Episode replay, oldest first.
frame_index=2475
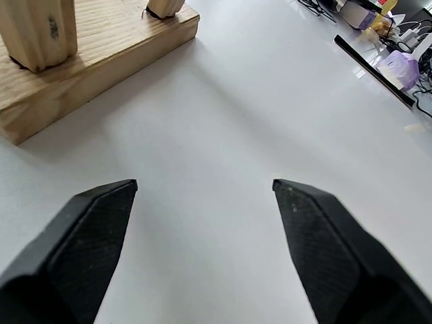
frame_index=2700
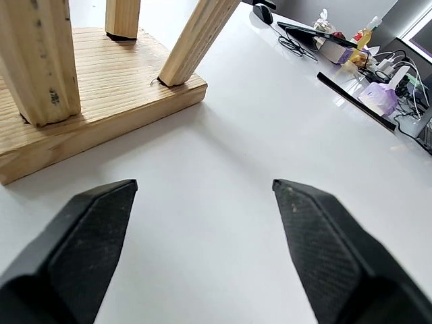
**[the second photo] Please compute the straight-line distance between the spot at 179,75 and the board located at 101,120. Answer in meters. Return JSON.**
{"value_m": 0.094}

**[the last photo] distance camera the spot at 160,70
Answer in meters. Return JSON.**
{"value_m": 0.209}

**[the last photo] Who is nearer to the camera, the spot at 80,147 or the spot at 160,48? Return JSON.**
{"value": "spot at 80,147"}

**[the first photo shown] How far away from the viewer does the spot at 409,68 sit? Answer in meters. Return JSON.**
{"value_m": 0.534}

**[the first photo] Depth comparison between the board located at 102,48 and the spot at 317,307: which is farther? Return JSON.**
{"value": "board located at 102,48"}

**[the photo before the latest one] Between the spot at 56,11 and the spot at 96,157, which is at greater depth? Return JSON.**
{"value": "spot at 96,157"}

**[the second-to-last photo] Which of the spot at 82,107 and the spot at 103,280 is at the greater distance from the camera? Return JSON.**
{"value": "spot at 82,107"}

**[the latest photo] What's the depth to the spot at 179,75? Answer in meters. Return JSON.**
{"value_m": 0.208}

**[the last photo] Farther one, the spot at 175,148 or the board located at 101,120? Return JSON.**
{"value": "spot at 175,148"}

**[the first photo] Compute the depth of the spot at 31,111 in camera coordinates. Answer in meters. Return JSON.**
{"value_m": 0.117}

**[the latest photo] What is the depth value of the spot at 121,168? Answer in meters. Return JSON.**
{"value_m": 0.168}

